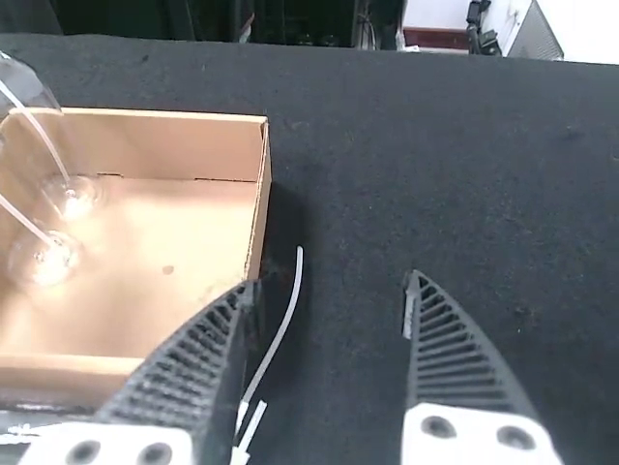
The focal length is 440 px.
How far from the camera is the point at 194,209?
34.1 centimetres

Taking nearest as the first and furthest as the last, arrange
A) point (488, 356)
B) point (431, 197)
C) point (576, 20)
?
point (488, 356)
point (431, 197)
point (576, 20)

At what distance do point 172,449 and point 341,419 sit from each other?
0.189 metres

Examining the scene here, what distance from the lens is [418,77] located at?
17.23 inches

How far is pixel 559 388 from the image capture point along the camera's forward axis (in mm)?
257

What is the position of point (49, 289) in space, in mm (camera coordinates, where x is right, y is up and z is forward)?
(-172, -42, 298)

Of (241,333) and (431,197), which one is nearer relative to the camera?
(241,333)

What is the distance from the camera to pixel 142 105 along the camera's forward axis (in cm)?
41.4

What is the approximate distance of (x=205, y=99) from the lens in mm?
420

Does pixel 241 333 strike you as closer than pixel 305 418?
Yes

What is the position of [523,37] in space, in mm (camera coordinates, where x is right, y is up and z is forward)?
(664, 571, 1331)

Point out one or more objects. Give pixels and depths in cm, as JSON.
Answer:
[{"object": "cardboard box", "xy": [146, 131], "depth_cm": 32.0}]

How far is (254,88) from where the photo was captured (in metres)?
0.428

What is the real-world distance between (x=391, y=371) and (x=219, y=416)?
19.0 centimetres

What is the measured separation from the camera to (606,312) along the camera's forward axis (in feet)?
0.940

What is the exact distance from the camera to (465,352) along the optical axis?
0.097m

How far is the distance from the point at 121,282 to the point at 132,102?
197 millimetres

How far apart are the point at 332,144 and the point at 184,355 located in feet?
0.988
